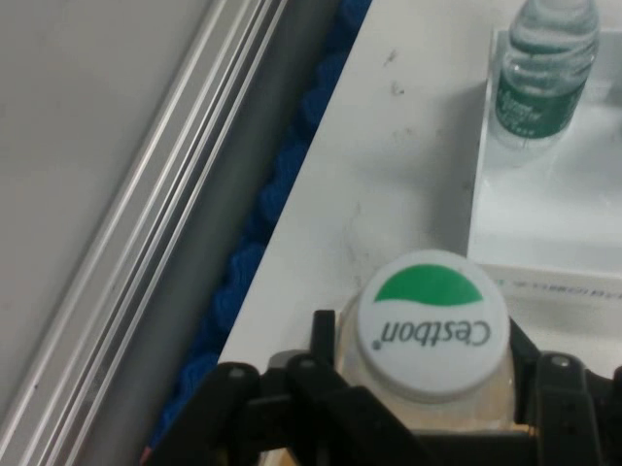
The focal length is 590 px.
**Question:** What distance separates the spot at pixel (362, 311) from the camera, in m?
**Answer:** 0.151

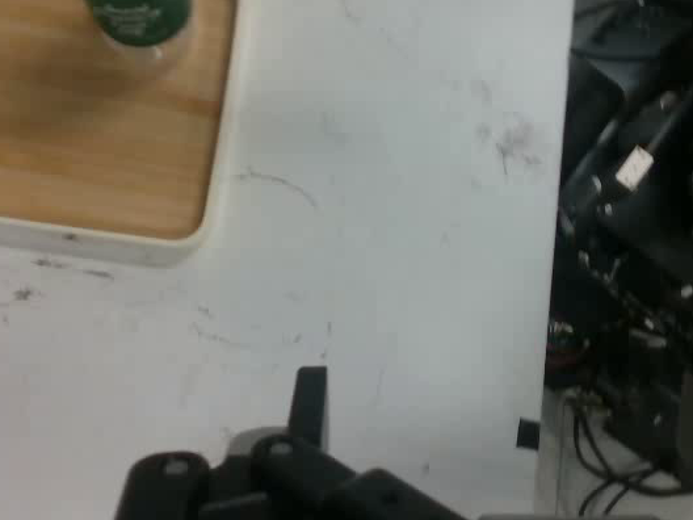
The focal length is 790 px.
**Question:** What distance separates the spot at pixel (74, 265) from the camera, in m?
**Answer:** 0.493

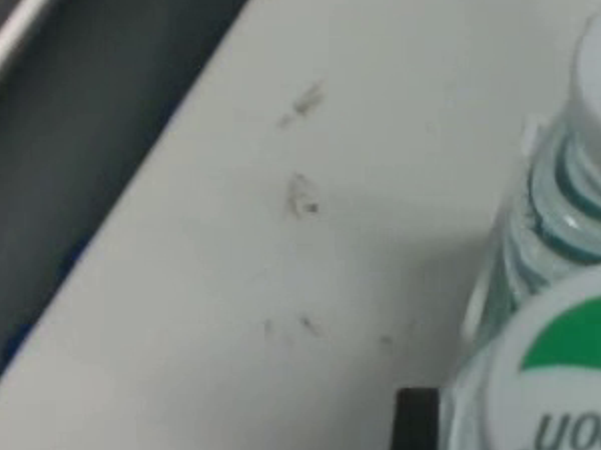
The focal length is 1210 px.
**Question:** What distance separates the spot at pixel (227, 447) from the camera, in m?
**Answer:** 0.381

